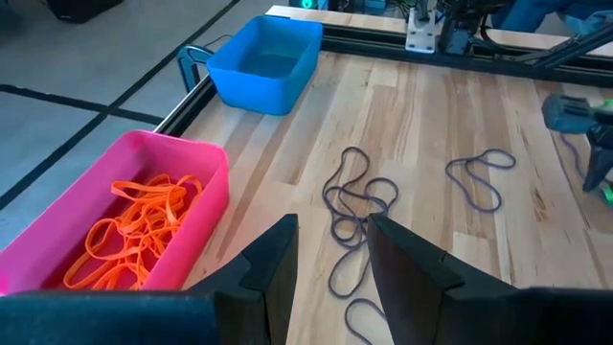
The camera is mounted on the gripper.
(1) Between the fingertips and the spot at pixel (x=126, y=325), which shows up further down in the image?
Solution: the spot at pixel (x=126, y=325)
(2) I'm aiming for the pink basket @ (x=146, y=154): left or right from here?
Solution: left
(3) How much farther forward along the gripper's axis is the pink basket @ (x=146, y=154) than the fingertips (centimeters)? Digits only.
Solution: 24.6
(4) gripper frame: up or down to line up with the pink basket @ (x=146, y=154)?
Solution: down
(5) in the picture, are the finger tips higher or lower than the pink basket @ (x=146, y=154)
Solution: lower
